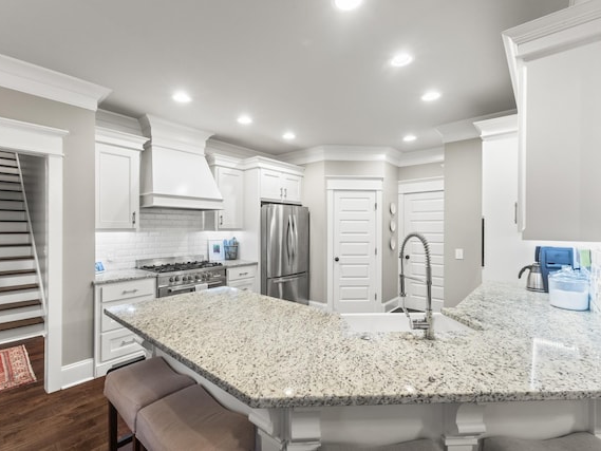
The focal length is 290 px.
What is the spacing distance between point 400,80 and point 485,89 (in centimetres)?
83

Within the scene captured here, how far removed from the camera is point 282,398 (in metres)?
0.79

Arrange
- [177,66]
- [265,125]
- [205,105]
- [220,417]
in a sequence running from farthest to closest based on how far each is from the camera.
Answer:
[265,125] → [205,105] → [177,66] → [220,417]

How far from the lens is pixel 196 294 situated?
198 centimetres

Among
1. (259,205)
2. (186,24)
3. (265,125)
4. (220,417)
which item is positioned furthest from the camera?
(259,205)

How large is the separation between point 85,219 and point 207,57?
178 centimetres

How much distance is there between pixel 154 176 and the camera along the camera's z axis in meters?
3.20

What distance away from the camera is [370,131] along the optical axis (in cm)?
387

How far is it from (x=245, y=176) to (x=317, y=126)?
4.37 feet

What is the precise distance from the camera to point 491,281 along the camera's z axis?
106 inches

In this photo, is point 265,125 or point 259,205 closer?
point 265,125

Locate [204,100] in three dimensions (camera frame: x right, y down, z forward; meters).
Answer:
(-0.94, -1.21, 2.83)

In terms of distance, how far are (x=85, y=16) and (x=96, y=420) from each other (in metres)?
2.67

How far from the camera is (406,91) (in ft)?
8.86

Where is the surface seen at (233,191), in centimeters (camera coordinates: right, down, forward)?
(-97, -49, 421)

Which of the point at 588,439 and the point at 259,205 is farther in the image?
the point at 259,205

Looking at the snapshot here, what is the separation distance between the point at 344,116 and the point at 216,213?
2072mm

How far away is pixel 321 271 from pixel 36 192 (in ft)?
12.4

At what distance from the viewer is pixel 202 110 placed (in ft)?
9.99

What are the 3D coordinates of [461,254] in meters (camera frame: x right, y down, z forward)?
(1.89, 0.34, 3.58)

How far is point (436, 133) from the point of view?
399 cm

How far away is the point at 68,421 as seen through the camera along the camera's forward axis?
204cm
